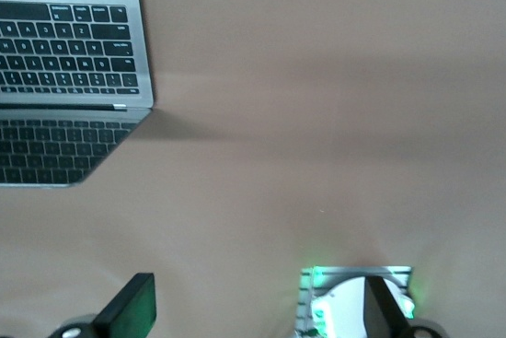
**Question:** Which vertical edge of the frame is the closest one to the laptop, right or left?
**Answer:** left

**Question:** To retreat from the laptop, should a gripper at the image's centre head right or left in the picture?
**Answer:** right

